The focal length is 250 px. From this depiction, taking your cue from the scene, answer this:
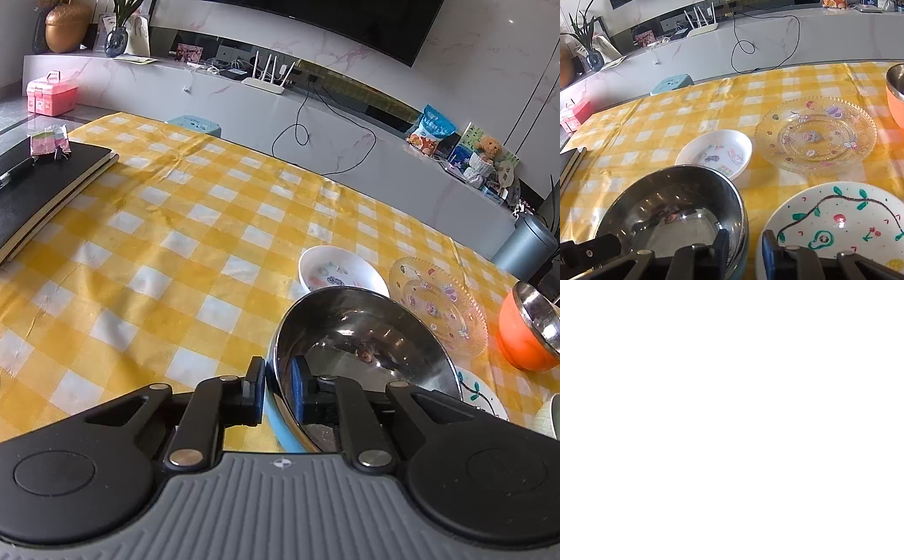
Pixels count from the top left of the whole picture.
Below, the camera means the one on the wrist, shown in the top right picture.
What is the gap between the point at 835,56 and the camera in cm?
134.7

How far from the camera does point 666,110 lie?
0.464 metres

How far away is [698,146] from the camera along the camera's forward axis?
32.9 cm

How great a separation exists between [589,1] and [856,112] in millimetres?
2000

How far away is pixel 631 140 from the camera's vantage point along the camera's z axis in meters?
0.417

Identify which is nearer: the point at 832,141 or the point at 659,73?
the point at 832,141

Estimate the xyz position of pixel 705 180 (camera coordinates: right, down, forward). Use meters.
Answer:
(-0.019, 0.029, 0.178)

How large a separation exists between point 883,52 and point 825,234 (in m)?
1.499

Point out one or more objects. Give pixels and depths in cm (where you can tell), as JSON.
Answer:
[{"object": "clear glass plate", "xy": [815, 134]}, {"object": "small white dish", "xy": [714, 153], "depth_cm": 31.7}, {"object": "painted white plate", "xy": [847, 228], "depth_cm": 18.6}]

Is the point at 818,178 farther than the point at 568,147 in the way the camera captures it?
No

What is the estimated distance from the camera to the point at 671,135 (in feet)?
1.268

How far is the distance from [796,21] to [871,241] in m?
1.363

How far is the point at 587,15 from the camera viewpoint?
60.75 inches

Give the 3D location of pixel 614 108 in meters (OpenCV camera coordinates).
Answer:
(-0.291, -0.085, 0.574)

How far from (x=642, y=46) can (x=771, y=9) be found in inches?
38.08

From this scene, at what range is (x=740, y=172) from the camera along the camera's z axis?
26.8cm

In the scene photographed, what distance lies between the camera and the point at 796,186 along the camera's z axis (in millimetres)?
246

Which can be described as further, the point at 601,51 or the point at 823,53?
the point at 601,51
